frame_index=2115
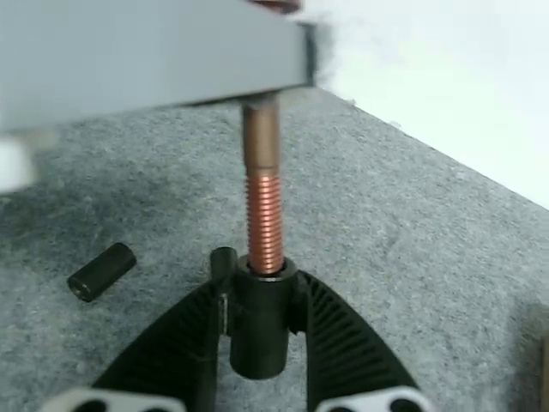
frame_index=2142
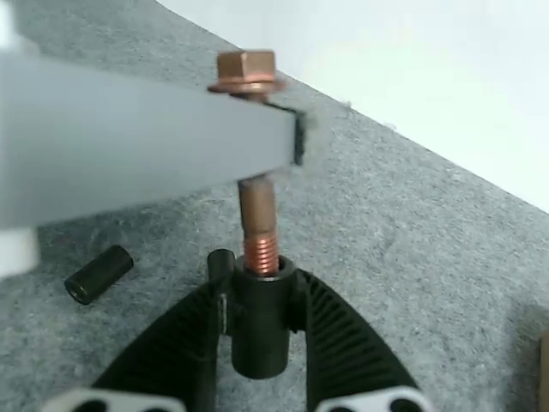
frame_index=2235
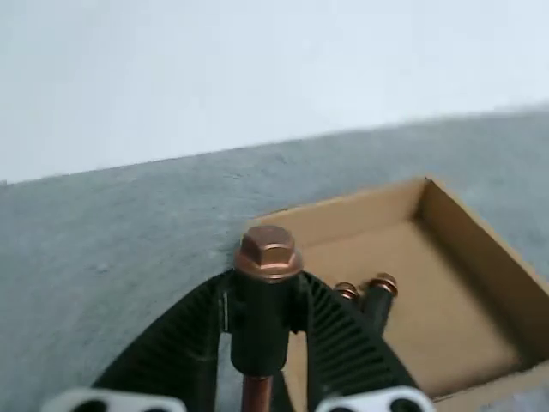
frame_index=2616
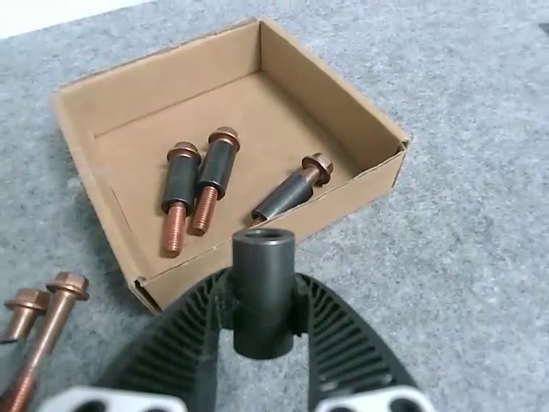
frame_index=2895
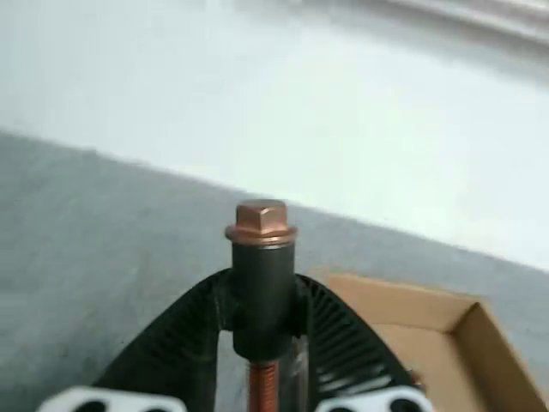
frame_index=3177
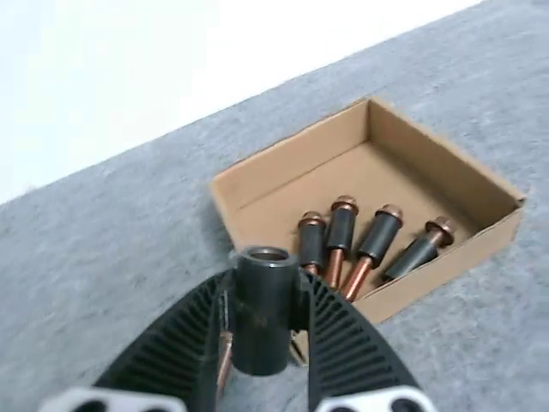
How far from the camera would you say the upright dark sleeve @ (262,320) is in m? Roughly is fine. roughly 0.12 metres
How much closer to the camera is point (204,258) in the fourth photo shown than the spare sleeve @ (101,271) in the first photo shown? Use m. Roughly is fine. 0.05 metres
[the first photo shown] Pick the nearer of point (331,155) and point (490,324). point (490,324)
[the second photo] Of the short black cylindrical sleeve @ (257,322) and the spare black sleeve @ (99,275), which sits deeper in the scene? the spare black sleeve
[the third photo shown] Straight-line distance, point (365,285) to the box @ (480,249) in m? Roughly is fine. roughly 0.08 metres
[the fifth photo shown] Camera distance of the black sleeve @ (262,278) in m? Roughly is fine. roughly 0.10 metres
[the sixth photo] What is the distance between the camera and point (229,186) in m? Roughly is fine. roughly 0.31 metres
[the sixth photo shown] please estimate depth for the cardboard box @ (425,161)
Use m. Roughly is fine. roughly 0.28 metres
